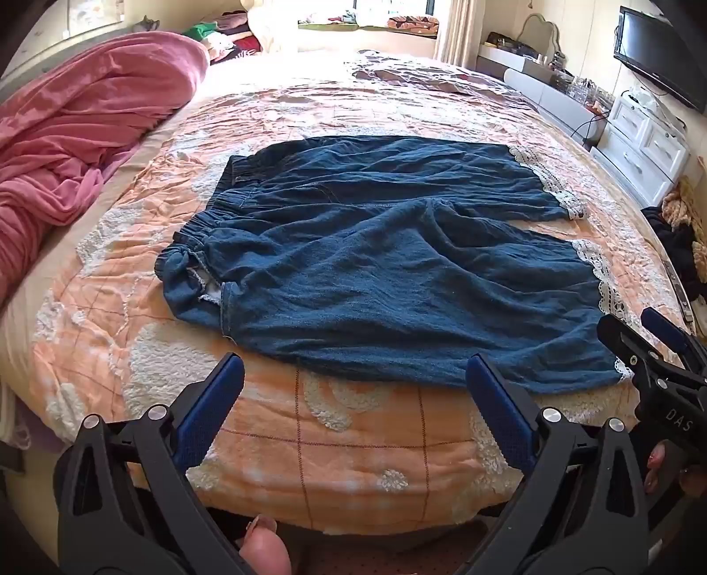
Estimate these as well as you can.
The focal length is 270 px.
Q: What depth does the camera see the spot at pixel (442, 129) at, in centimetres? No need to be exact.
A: 46
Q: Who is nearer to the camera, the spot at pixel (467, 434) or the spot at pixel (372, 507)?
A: spot at pixel (372, 507)
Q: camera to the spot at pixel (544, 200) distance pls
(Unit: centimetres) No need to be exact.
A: 32
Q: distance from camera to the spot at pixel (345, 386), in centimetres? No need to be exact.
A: 17
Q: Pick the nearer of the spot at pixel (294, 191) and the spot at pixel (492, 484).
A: spot at pixel (492, 484)
